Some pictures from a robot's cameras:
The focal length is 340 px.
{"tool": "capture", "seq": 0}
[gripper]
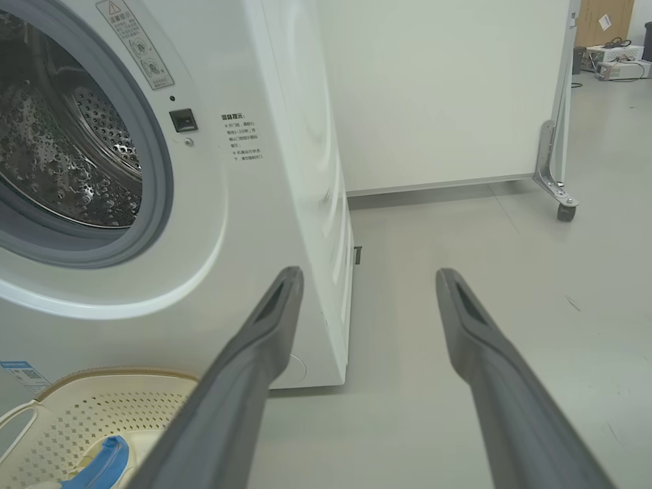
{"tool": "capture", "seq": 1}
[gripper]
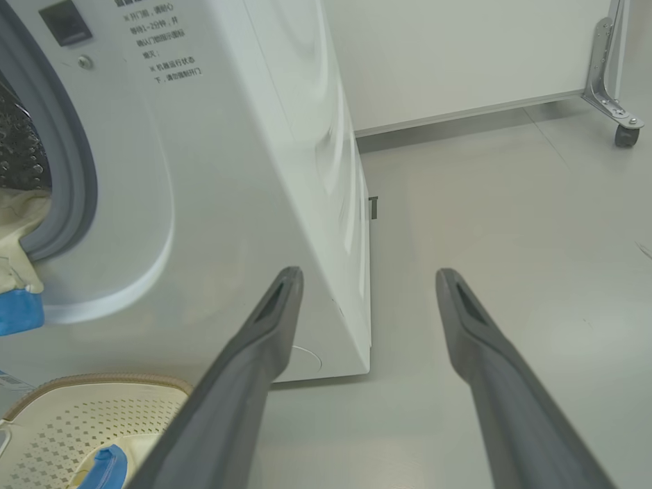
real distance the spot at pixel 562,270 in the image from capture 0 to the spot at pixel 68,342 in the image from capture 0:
97.8cm
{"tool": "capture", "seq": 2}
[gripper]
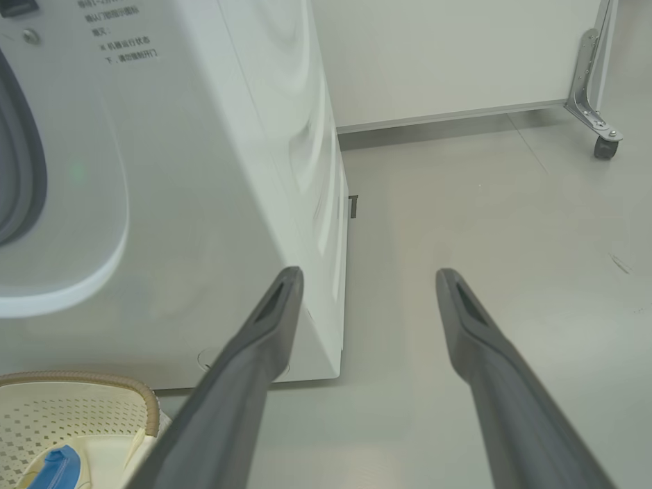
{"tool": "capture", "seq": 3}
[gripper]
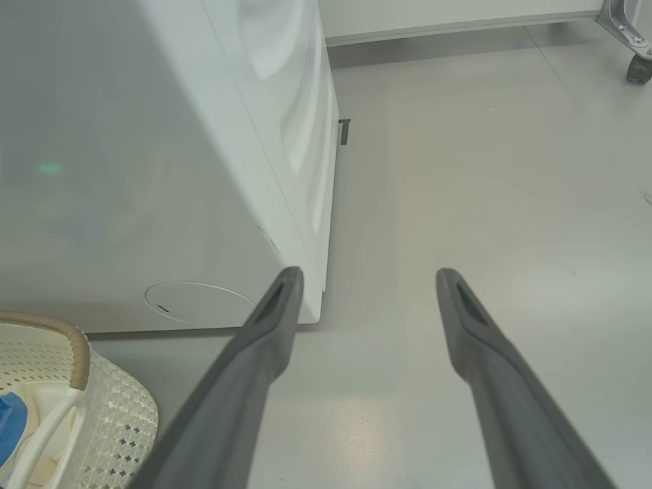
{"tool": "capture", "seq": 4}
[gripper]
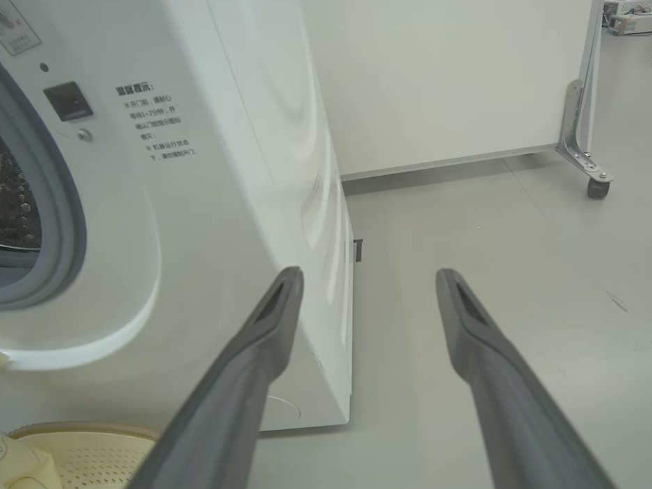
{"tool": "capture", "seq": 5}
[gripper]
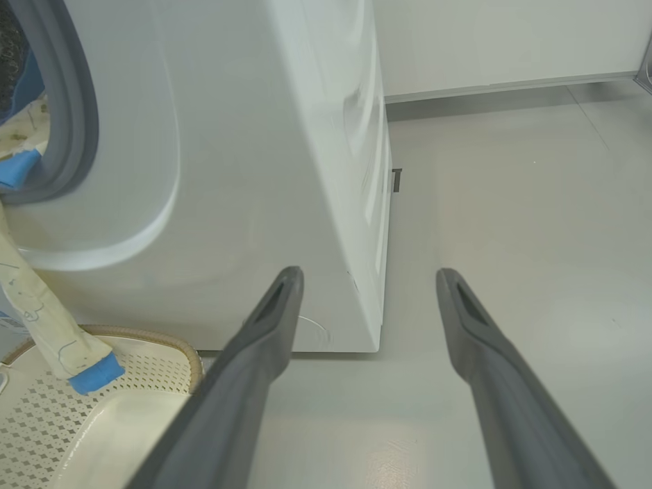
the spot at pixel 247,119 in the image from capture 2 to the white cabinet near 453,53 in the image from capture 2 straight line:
72.1cm
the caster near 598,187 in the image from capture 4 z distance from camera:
75.4cm
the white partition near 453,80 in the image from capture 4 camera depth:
79.0cm
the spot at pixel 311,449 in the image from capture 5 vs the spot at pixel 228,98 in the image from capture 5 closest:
The spot at pixel 228,98 in the image from capture 5
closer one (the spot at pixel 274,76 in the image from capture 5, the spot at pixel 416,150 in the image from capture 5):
The spot at pixel 274,76 in the image from capture 5
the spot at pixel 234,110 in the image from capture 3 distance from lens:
21.9cm
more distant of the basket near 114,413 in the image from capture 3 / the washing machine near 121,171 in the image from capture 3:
The basket
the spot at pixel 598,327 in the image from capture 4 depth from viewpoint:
51.7cm
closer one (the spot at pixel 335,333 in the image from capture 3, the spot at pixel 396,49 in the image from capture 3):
The spot at pixel 335,333 in the image from capture 3
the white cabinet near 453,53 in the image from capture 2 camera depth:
75.9cm
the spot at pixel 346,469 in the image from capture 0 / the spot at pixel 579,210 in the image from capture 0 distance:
95.0cm
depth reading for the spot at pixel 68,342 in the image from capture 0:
54.6cm
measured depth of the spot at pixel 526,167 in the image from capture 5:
67.7cm
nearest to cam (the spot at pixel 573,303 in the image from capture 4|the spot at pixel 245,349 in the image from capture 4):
The spot at pixel 245,349 in the image from capture 4
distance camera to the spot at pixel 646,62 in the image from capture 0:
207.5cm
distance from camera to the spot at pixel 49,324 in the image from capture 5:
37.7cm
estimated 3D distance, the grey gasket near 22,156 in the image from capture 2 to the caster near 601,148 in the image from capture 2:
98.3cm
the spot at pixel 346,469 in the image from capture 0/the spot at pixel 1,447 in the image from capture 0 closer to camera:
The spot at pixel 346,469 in the image from capture 0
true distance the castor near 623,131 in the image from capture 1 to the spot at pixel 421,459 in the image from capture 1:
81.4cm
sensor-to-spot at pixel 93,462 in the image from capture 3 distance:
28.3cm
